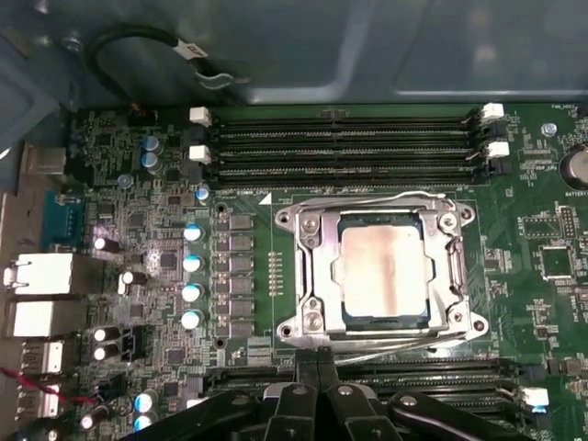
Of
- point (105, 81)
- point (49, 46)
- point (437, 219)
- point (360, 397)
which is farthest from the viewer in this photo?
point (437, 219)

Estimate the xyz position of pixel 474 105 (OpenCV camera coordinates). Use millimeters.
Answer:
(100, -65, 199)

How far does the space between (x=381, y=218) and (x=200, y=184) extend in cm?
9.3

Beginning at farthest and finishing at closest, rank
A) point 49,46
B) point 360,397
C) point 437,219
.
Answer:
point 437,219 → point 49,46 → point 360,397

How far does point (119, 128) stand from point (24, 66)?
68 mm

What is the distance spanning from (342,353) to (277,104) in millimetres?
133

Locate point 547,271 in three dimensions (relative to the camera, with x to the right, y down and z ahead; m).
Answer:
(0.130, 0.024, 0.184)

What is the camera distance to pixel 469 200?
0.190 m

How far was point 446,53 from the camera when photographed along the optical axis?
0.161 m

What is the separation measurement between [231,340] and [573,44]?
0.204 m

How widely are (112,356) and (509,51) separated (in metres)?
0.230

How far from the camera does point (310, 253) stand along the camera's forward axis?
178 mm

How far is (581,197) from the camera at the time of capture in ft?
0.629

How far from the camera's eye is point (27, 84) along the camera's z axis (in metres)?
0.129

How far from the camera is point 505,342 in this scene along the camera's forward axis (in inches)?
6.97

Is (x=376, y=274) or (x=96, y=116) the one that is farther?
(x=96, y=116)

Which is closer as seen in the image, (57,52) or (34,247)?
(57,52)

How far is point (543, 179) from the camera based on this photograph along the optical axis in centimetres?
19.3

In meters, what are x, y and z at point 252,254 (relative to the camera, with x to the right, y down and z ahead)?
(-0.020, 0.015, 0.181)

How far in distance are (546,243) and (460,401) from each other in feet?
0.303

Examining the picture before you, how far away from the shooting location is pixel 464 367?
0.563ft

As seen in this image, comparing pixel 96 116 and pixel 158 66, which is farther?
pixel 96 116

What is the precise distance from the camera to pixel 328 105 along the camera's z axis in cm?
19.7
